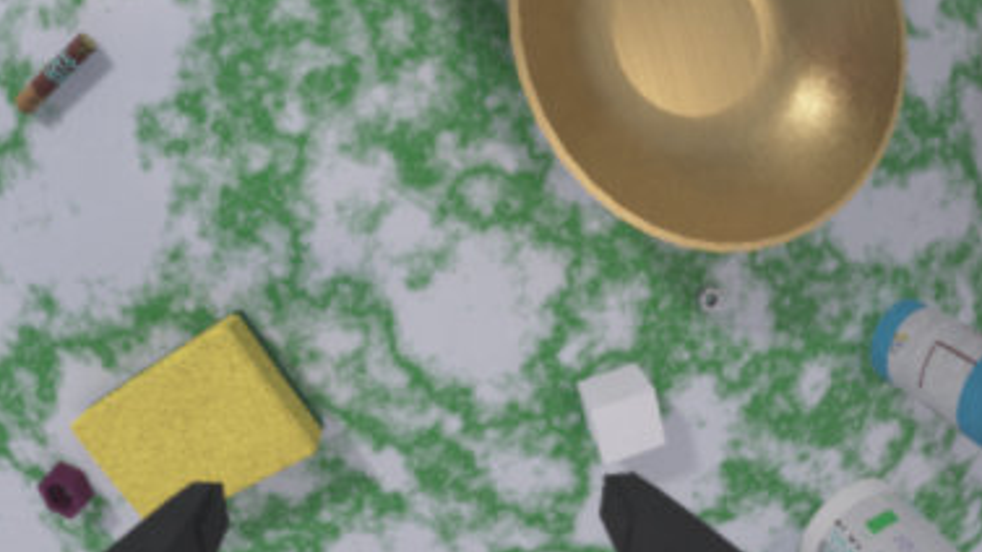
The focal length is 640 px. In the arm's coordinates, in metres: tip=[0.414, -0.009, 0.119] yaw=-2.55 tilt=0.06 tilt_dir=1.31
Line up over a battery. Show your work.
Battery: pixel (56, 74)
Spot straight below the gripper: (426, 281)
Offset right in the image ≈ -0.154 m
Offset up in the image ≈ 0.093 m
Image right, in the arm's axes = (cos(yaw), sin(yaw)) = (cos(-2.55), sin(-2.55)) = (-0.830, -0.558)
Image up, in the arm's axes = (-sin(yaw), cos(yaw)) = (0.558, -0.830)
Move = offset right × image right + offset up × image up = -0.154 × (-0.830, -0.558) + 0.093 × (0.558, -0.830) = (0.180, 0.009) m
New position = tip + move = (0.414, -0.009) + (0.180, 0.009) = (0.594, 0.000) m
Distance to move = √(0.180² + 0.009²) = 0.180 m
Lined up to begin with (within 0.02 m)? 0.180 ≥ 0.02, so no
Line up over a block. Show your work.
Block: pixel (621, 412)
Spot straight below the gripper: (426, 281)
Offset right in the image ≈ 0.078 m
Offset up in the image ≈ -0.047 m
Image right, in the arm's axes = (cos(yaw), sin(yaw)) = (cos(-2.55), sin(-2.55)) = (-0.830, -0.558)
Image up, in the arm's axes = (-sin(yaw), cos(yaw)) = (0.558, -0.830)
Move = offset right × image right + offset up × image up = 0.078 × (-0.830, -0.558) + (-0.047) × (0.558, -0.830) = (-0.091, -0.005) m
New position = tip + move = (0.414, -0.009) + (-0.091, -0.005) = (0.323, -0.014) m
Distance to move = √((-0.091)² + (-0.005)²) = 0.091 m
Lined up to begin with (within 0.02 m)? 0.091 ≥ 0.02, so no
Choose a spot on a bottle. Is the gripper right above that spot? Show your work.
Bottle: pixel (975, 384)
Spot straight below the gripper: (426, 281)
Offset right in the image ≈ 0.223 m
Offset up in the image ≈ -0.026 m
Image right, in the arm's axes = (cos(yaw), sin(yaw)) = (cos(-2.55), sin(-2.55)) = (-0.830, -0.558)
Image up, in the arm's axes = (-sin(yaw), cos(yaw)) = (0.558, -0.830)
Move = offset right × image right + offset up × image up = 0.223 × (-0.830, -0.558) + (-0.026) × (0.558, -0.830) = (-0.200, -0.103) m
New position = tip + move = (0.414, -0.009) + (-0.200, -0.103) = (0.214, -0.112) m
Distance to move = √((-0.200)² + (-0.103)²) = 0.225 m
Lined up (within 0.02 m)? 0.225 ≥ 0.02, so no
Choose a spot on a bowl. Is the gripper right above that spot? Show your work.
Bowl: pixel (707, 29)
Spot straight below the gripper: (426, 281)
Offset right in the image ≈ 0.114 m
Offset up in the image ≈ 0.104 m
Image right, in the arm's axes = (cos(yaw), sin(yaw)) = (cos(-2.55), sin(-2.55)) = (-0.830, -0.558)
Image up, in the arm's axes = (-sin(yaw), cos(yaw)) = (0.558, -0.830)
Move = offset right × image right + offset up × image up = 0.114 × (-0.830, -0.558) + 0.104 × (0.558, -0.830) = (-0.037, -0.150) m
New position = tip + move = (0.414, -0.009) + (-0.037, -0.150) = (0.377, -0.159) m
Distance to move = √((-0.037)² + (-0.150)²) = 0.154 m
Lined up (within 0.02 m)? 0.154 ≥ 0.02, so no
